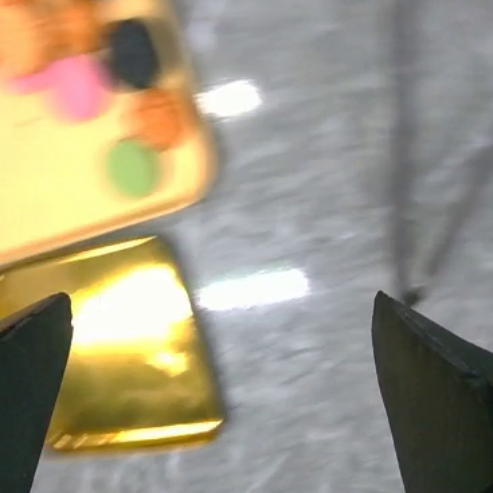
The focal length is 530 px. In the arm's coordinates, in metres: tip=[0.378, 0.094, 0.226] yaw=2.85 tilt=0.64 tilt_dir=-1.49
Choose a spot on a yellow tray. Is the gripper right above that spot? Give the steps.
Yellow tray: pixel (139, 387)
Where the gripper would land: (317, 183)
Error right in the image ≈ -0.138 m
Error up in the image ≈ -0.175 m
Image right, in the arm's axes = (cos(yaw), sin(yaw)) = (cos(2.85), sin(2.85)) = (-0.958, 0.287)
Image up, in the arm's axes = (-sin(yaw), cos(yaw)) = (-0.287, -0.958)
Move = error right × image right + error up × image up = -0.138 × (-0.958, 0.287) + (-0.175) × (-0.287, -0.958) = (0.182, 0.128) m
Goal = tip + move = (0.378, 0.094) + (0.182, 0.128) = (0.560, 0.222) m
Length of the move = √(0.182² + 0.128²) = 0.223 m
Lined up (within 0.02 m)? 0.223 ≥ 0.02, so no
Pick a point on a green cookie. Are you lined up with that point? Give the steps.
Green cookie: pixel (133, 164)
Where the gripper would land: (317, 183)
Error right in the image ≈ -0.128 m
Error up in the image ≈ 0.010 m
Image right, in the arm's axes = (cos(yaw), sin(yaw)) = (cos(2.85), sin(2.85)) = (-0.958, 0.287)
Image up, in the arm's axes = (-sin(yaw), cos(yaw)) = (-0.287, -0.958)
Move = error right × image right + error up × image up = -0.128 × (-0.958, 0.287) + 0.010 × (-0.287, -0.958) = (0.120, -0.046) m
Goal = tip + move = (0.378, 0.094) + (0.120, -0.046) = (0.498, 0.048) m
Length of the move = √(0.120² + (-0.046)²) = 0.129 m
Lined up (within 0.02 m)? 0.129 ≥ 0.02, so no
